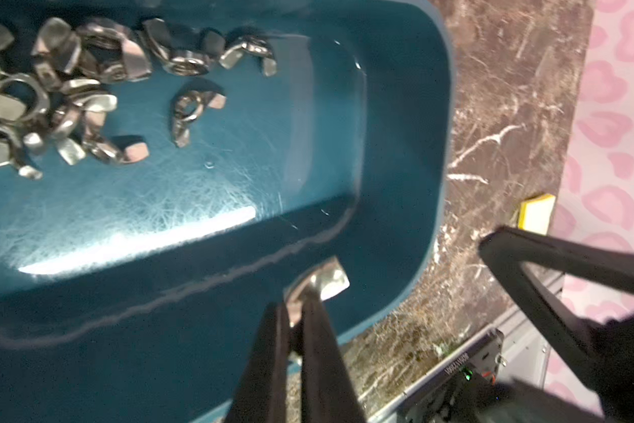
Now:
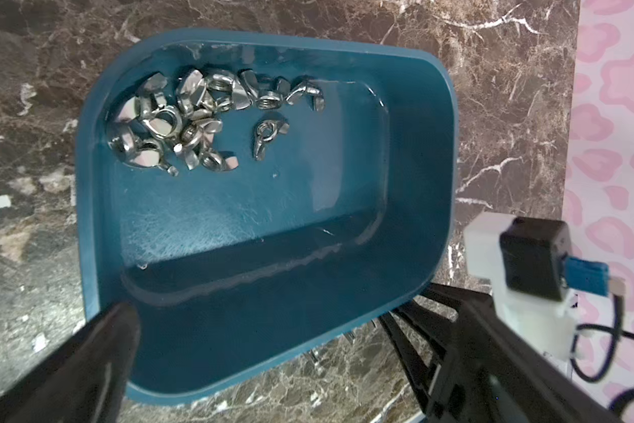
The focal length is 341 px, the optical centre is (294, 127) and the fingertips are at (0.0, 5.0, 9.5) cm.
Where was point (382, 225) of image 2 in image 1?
[356, 215]
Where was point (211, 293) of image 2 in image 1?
[120, 320]
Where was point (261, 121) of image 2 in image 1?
[181, 91]
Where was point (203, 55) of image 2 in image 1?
out of view
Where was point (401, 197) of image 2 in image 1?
[381, 180]
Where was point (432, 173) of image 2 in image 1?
[420, 150]
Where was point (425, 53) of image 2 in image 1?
out of view
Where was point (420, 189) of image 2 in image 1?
[405, 169]
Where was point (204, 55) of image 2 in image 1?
out of view
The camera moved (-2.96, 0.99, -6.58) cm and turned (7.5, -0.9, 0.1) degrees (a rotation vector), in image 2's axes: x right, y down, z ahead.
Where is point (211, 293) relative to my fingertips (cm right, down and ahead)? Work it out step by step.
Match in image 1: (120, 320)
Lens distortion: small
Without the rotation = (120, 320) rotated by (-7.5, 0.9, -0.1) degrees = (112, 382)
Disparity in x = 112 - 211 = -99 px
Pixels from centre = 112 - 294 = -182 px
Depth = (focal length · move right - pixels from centre · move ahead) / disparity = (341 · (-2.96) - (-182) · (-6.58)) / (-99) = (-1009.36 - 1197.56) / (-99) = -2206.92 / (-99) = 22.3 cm
Right of the camera ≈ -5.4 cm
Down from the camera ≈ 10.1 cm
Offset = (right, down, depth) - fingertips = (-5.4, 10.1, 22.3) - (0.0, 5.0, 9.5) = (-5.4, 5.1, 12.8) cm
Between the fingers? no
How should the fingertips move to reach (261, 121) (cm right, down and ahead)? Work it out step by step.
Match in image 1: (181, 91)
Lens distortion: small
Without the rotation = (181, 91) rotated by (-7.5, 0.9, -0.1) degrees = (187, 136)
Disparity in x = 187 - 261 = -74 px
Pixels from centre = 187 - 294 = -107 px
Depth = (focal length · move right - pixels from centre · move ahead) / disparity = (341 · (-2.96) - (-107) · (-6.58)) / (-74) = (-1009.36 - 704.06) / (-74) = -1713.42 / (-74) = 23.2 cm
Right of the camera = (x - centre x) · depth / focal length = (261 - 294) · 23.2 / 341 = -2.2 cm
Down from the camera = (y - centre y) · depth / focal length = (121 - 127) · 23.2 / 341 = -0.4 cm
Offset = (right, down, depth) - fingertips = (-2.2, -0.4, 23.2) - (0.0, 5.0, 9.5) = (-2.2, -5.4, 13.7) cm
Between the fingers? no
